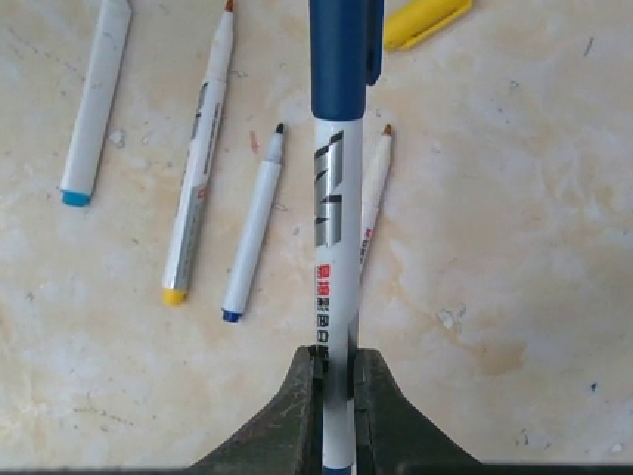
1. Please tell me the depth of the pen at pixel (334, 217) as seen from the camera.
(A) 0.123 metres
(B) 0.298 metres
(C) 0.192 metres
A
2. Estimate depth: the surface at (137, 204).
(A) 0.171 metres
(B) 0.712 metres
(C) 0.443 metres
(D) 0.275 metres
D
3. what is distance between the surface at (137, 204) and the pen at pixel (334, 217)
(A) 0.580 metres
(B) 0.318 metres
(C) 0.096 metres
(D) 0.175 metres
D
4. From where this photo was taken, how far away is the surface at (478, 360)?
(A) 0.028 metres
(B) 0.114 metres
(C) 0.230 metres
(D) 0.057 metres
C
5. Is the surface at (282, 282) farther from the camera than the surface at (623, 205)?
(A) No
(B) Yes
B
6. Could you check if the surface at (461, 160) is closer to the camera than 0.1 metres?
(A) Yes
(B) No
B
